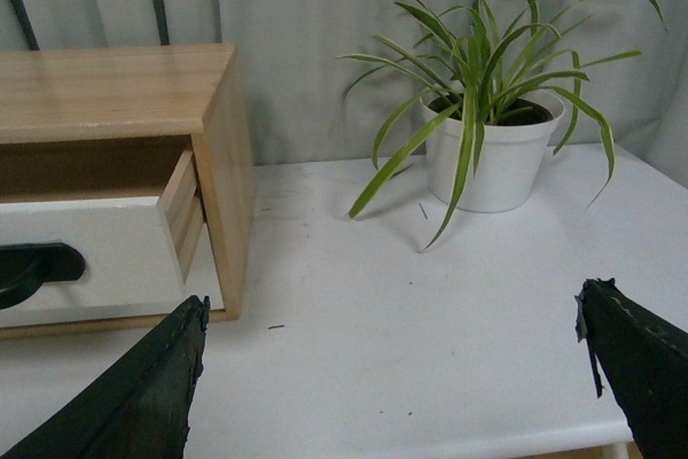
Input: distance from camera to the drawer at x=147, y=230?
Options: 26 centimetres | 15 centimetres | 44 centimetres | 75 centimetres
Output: 26 centimetres
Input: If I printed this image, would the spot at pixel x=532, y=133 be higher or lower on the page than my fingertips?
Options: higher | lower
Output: higher
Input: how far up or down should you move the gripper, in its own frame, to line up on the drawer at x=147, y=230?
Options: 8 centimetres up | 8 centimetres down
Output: 8 centimetres down
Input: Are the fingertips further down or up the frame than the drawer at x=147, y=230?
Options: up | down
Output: down
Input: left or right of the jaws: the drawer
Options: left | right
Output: left
